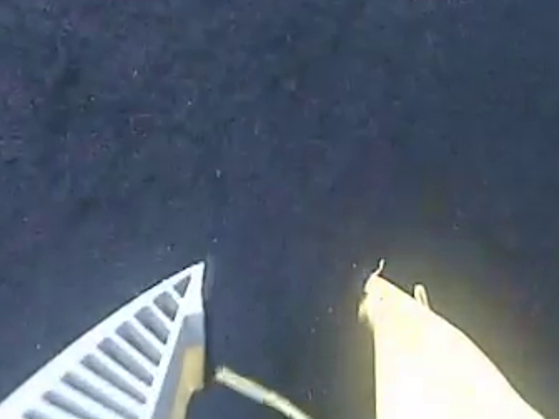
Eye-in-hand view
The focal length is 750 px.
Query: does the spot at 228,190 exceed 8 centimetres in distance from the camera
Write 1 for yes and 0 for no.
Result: 1
